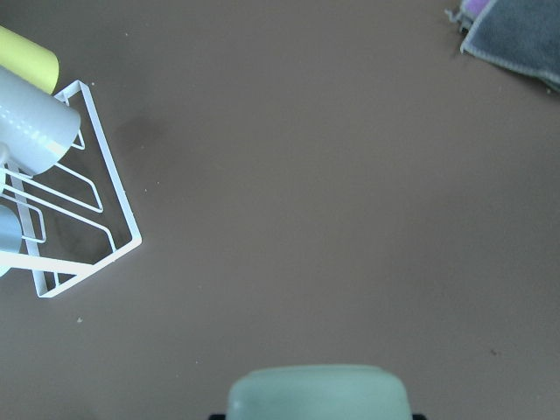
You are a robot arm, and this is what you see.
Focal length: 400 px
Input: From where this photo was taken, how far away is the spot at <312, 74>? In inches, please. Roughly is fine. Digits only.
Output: 16
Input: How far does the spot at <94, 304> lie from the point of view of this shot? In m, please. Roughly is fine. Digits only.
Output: 0.43
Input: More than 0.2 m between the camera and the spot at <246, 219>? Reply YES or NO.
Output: YES
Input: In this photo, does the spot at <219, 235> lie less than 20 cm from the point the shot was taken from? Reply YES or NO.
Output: NO
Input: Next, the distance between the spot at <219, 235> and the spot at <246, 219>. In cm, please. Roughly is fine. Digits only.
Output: 3
